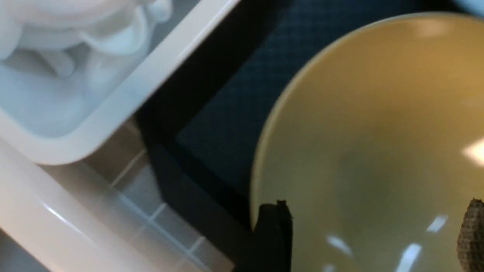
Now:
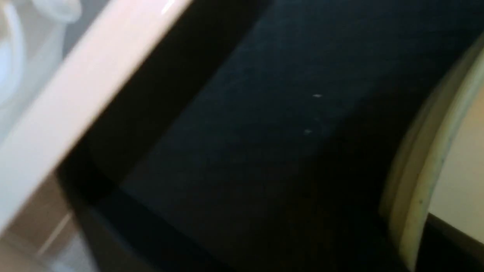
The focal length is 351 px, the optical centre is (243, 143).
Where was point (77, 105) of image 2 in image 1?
[160, 56]
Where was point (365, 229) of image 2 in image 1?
on the gripper
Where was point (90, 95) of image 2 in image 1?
[169, 50]
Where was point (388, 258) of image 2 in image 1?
on the gripper
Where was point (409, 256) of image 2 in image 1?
on the gripper
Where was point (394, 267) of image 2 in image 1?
on the gripper
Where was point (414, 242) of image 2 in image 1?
on the gripper
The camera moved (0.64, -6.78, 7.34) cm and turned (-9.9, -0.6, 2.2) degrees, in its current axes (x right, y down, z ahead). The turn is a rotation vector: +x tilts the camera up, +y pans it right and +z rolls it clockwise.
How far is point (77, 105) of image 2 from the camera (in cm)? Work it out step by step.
In image 1: (160, 56)
Lens distortion: small
Without the rotation = (160, 56) rotated by (9.9, 0.6, -2.2) degrees = (154, -8)
Disparity in y = -8 - 105 = -113 px
Pixels from centre = -8 - 143 = -151 px
Depth = (focal length * move down - pixels from centre * move ahead) / disparity = (351 * (-6.78) - (-151) * 7.34) / (-113) = (-2379.78 - (-1108.34)) / (-113) = -1271.44 / (-113) = 11.3 cm
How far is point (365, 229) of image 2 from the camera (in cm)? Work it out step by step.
In image 1: it moves with the camera, so can't triangulate
Depth by eye ~ 9.9 cm
